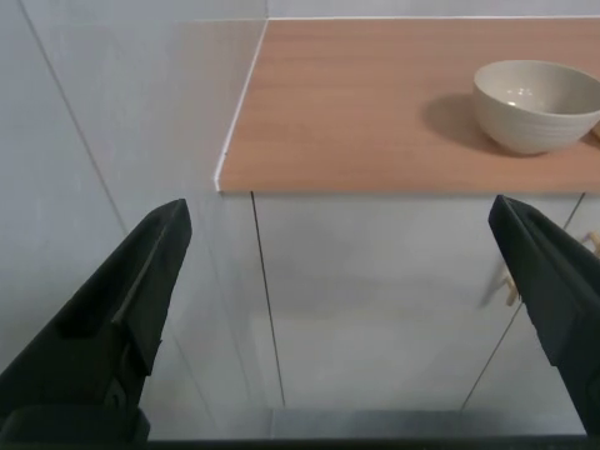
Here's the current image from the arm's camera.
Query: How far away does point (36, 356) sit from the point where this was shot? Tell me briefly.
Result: The distance from the camera to point (36, 356) is 7.4 centimeters.
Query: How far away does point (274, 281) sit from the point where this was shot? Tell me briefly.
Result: The distance from the camera to point (274, 281) is 56.6 centimeters.
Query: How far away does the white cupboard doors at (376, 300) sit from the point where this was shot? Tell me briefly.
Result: The distance from the camera to the white cupboard doors at (376, 300) is 59.7 centimeters.
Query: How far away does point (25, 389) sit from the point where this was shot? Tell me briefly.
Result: The distance from the camera to point (25, 389) is 6.9 centimeters.
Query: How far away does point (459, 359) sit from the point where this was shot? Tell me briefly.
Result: The distance from the camera to point (459, 359) is 73.0 centimeters.
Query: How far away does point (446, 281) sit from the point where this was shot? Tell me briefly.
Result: The distance from the camera to point (446, 281) is 56.2 centimeters.
